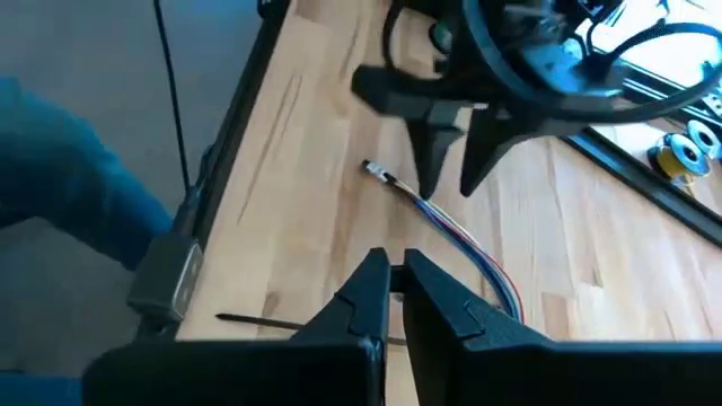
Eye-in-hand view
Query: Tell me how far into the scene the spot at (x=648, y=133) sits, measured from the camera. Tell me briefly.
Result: 56.1 centimeters, roughly.
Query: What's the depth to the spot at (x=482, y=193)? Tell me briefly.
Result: I'd say 39.5 centimeters.
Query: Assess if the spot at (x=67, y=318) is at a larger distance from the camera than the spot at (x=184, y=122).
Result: Nope
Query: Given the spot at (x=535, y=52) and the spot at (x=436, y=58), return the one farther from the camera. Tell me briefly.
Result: The spot at (x=436, y=58) is the farther one.
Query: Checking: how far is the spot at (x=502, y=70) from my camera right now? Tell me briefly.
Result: Depth: 21.6 centimeters.
